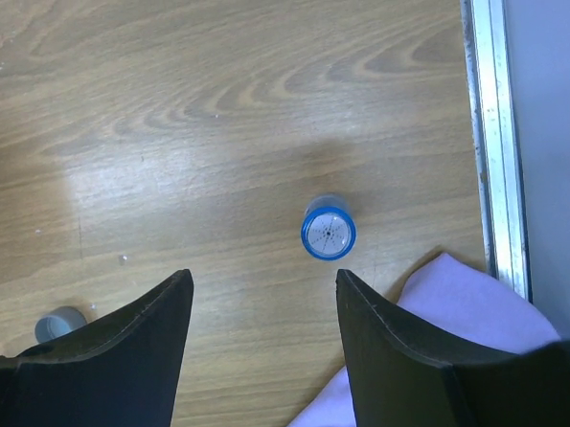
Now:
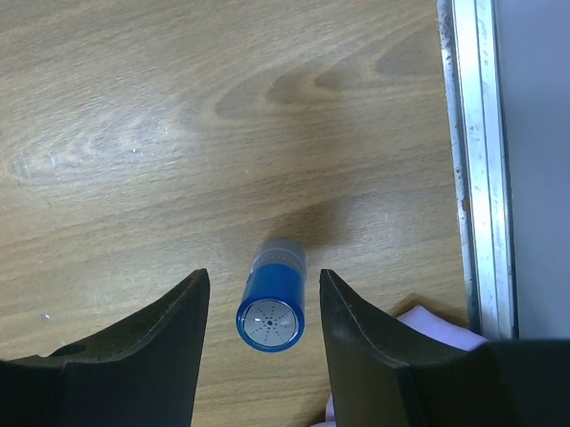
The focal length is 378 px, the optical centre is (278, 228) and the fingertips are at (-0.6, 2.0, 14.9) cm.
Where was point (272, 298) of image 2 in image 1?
[331, 212]
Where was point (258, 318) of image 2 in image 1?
[319, 229]
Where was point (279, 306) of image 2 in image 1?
[336, 220]
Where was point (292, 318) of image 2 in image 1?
[346, 229]
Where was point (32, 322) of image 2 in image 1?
[110, 262]
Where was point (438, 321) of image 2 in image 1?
[460, 265]
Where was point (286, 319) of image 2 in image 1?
[342, 230]
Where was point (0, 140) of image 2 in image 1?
[111, 105]
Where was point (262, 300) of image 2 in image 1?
[323, 214]
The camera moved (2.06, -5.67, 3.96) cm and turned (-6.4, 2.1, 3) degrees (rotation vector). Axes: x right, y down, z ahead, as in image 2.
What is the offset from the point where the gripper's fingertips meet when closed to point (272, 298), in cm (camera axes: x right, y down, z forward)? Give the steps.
In image 1: (331, 212)
Lens distortion: small
Without the rotation = (331, 212) rotated by (6.4, -2.1, -3) degrees = (315, 167)
Parallax in y = 167 - 298 = -131 px
Pixels from centre = 167 - 228 = -61 px
Depth = (focal length * move down - pixels from centre * move ahead) / parallax = (378 * (-5.67) - (-61) * 3.96) / (-131) = (-2143.26 - (-241.56)) / (-131) = -1901.7 / (-131) = 14.5 cm
Right of the camera = (x - centre x) * depth / focal length = (272 - 278) * 14.5 / 378 = -0.2 cm
Down from the camera = (y - centre y) * depth / focal length = (298 - 228) * 14.5 / 378 = 2.7 cm
From the fingertips = (right, down, depth) - fingertips = (-0.2, 2.7, 14.5) - (-0.6, 2.0, 14.9) = (0.4, 0.7, -0.4) cm
Would closing now pinch that exact spot? yes
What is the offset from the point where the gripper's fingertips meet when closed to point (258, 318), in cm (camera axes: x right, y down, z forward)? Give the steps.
In image 1: (319, 229)
Lens distortion: small
Without the rotation = (319, 229) rotated by (6.4, -2.1, -3) degrees = (304, 185)
Parallax in y = 185 - 318 = -133 px
Pixels from centre = 185 - 228 = -43 px
Depth = (focal length * move down - pixels from centre * move ahead) / parallax = (378 * (-5.67) - (-43) * 3.96) / (-133) = (-2143.26 - (-170.28)) / (-133) = -1972.98 / (-133) = 14.8 cm
Right of the camera = (x - centre x) * depth / focal length = (258 - 278) * 14.8 / 378 = -0.8 cm
Down from the camera = (y - centre y) * depth / focal length = (318 - 228) * 14.8 / 378 = 3.5 cm
From the fingertips = (right, down, depth) - fingertips = (-0.8, 3.5, 14.8) - (-0.6, 2.0, 14.9) = (-0.2, 1.5, -0.1) cm
Would closing now pinch that exact spot? yes
